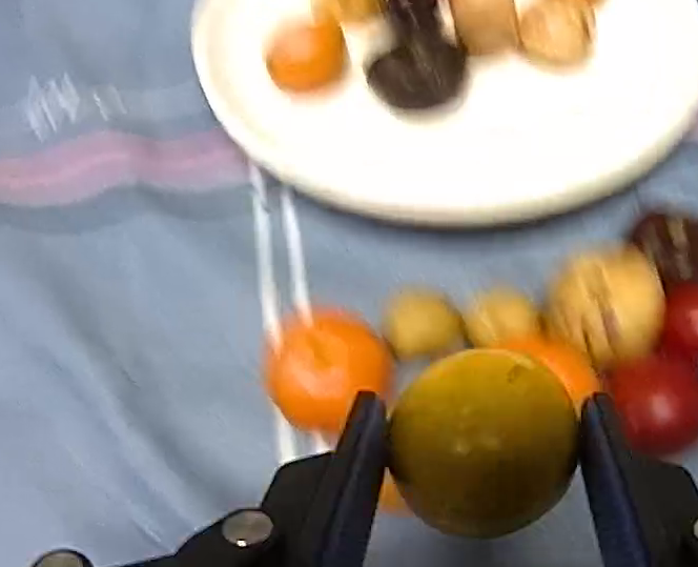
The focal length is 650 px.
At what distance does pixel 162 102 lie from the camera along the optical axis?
1.056 ft

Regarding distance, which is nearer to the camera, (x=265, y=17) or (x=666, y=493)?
(x=666, y=493)

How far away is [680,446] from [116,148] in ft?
0.919

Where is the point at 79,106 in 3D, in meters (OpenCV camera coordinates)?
(-0.150, -0.091, 0.321)

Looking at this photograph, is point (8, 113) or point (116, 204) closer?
point (116, 204)

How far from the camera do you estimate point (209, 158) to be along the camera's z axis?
0.300 m

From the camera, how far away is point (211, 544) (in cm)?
7.9

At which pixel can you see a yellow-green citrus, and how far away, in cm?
[484,444], 10.8 cm

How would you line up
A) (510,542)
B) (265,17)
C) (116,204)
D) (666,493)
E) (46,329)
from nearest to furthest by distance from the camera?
(666,493)
(510,542)
(46,329)
(116,204)
(265,17)

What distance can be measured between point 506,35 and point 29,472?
0.944 ft

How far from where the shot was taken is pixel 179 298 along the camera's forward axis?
0.266 metres

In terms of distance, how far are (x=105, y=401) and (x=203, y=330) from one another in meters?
0.051

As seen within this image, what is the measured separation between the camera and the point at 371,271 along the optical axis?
264 millimetres

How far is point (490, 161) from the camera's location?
27.5 centimetres

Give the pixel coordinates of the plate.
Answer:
(587,165)

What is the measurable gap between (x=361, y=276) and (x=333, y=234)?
24mm

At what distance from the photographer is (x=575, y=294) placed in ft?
0.715

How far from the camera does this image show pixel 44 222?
0.292 meters

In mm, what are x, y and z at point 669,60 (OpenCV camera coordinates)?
(153, -109, 272)
